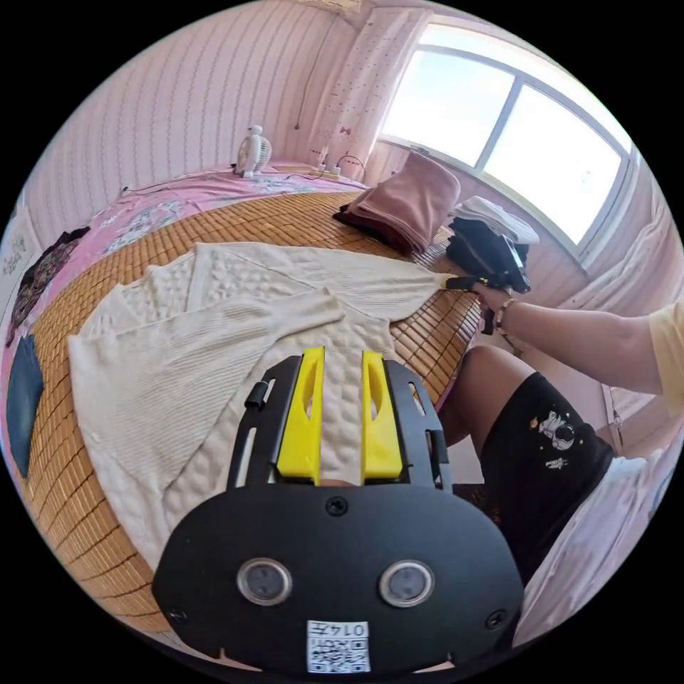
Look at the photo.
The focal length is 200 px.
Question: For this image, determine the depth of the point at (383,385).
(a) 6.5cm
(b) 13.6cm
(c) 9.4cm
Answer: (c)

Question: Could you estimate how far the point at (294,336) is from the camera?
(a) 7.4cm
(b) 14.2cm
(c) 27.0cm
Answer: (c)

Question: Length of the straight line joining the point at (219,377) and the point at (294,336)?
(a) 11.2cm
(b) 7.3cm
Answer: (a)

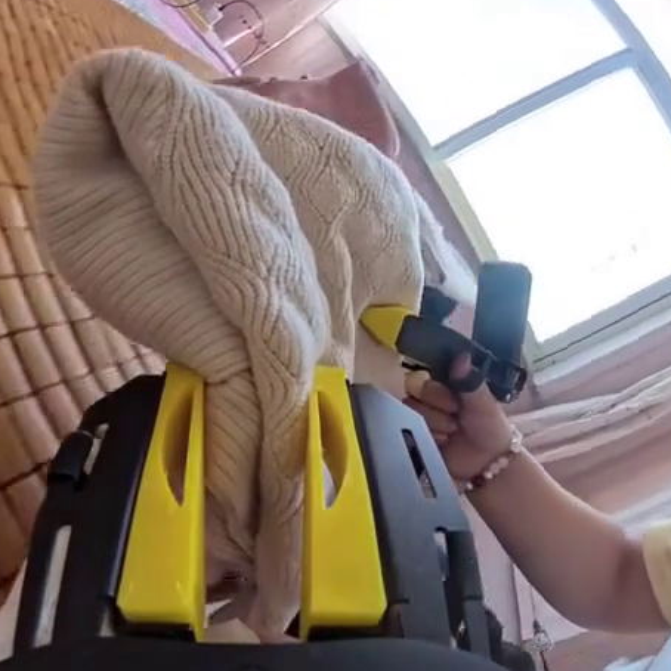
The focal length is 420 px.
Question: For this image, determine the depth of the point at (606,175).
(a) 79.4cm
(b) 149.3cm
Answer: (b)

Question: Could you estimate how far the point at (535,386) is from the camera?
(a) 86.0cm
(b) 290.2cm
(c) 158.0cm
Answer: (c)

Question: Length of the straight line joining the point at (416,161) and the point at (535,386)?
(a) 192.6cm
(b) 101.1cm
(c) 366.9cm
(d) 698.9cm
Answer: (b)

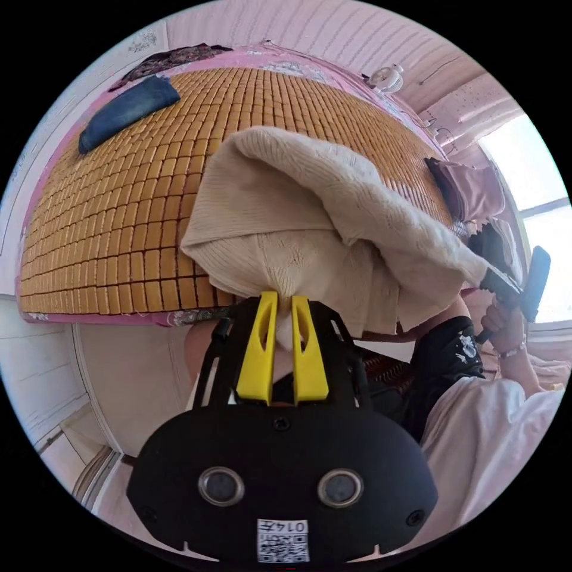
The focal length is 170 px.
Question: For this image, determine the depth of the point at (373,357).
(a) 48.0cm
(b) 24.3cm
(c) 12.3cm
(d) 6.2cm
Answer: (a)

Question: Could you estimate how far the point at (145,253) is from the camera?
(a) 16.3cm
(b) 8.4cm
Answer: (a)

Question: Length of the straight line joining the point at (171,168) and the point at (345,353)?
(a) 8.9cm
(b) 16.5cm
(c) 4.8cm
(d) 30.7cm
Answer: (d)

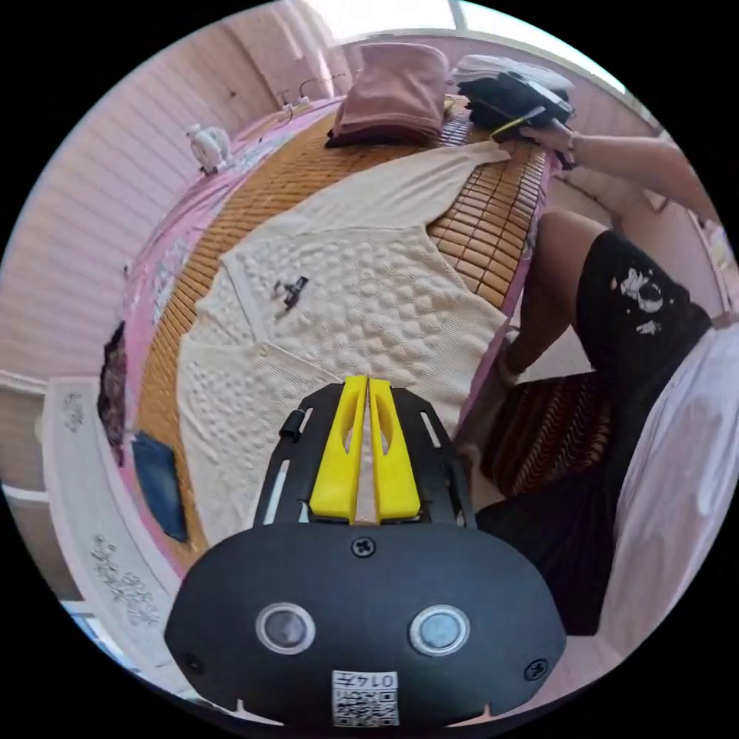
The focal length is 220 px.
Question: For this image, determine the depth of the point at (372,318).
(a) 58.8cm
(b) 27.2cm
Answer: (b)

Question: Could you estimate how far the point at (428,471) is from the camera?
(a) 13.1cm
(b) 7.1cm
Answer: (b)

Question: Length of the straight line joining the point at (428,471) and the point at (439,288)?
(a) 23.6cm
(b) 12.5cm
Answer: (a)

